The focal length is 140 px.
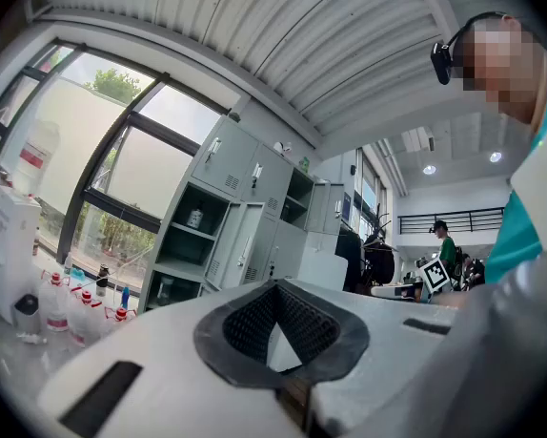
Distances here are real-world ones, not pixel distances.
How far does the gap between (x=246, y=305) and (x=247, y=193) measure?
2.582 ft

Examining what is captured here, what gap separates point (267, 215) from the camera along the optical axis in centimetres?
89.7

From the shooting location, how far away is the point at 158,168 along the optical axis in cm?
113.9

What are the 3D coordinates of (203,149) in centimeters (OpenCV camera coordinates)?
(-37.8, -37.0, 67.6)

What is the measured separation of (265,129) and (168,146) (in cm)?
107.0

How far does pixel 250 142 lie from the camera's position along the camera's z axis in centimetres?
83.7

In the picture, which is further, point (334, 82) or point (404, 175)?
point (404, 175)

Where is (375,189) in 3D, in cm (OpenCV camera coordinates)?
(372.2, -102.7, 452.1)

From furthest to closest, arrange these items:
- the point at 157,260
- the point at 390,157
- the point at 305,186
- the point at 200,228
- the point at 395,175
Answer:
1. the point at 395,175
2. the point at 390,157
3. the point at 305,186
4. the point at 200,228
5. the point at 157,260

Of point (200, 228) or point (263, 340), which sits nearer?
point (263, 340)

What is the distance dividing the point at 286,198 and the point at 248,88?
1345 millimetres

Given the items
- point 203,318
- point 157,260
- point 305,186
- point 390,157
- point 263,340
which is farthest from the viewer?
point 390,157

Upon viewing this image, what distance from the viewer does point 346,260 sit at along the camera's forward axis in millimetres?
1207

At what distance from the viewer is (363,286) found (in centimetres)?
125.9

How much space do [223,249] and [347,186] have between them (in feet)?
8.01

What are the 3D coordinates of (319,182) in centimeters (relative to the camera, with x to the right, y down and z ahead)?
(40.0, -31.1, 118.7)

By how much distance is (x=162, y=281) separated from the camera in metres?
0.60

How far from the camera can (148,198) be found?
1100mm

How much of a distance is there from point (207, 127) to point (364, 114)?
6.089 ft

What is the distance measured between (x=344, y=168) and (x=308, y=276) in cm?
221.2

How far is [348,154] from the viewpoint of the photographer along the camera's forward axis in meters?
2.54

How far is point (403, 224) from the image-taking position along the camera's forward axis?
15.959ft

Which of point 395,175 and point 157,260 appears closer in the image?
point 157,260
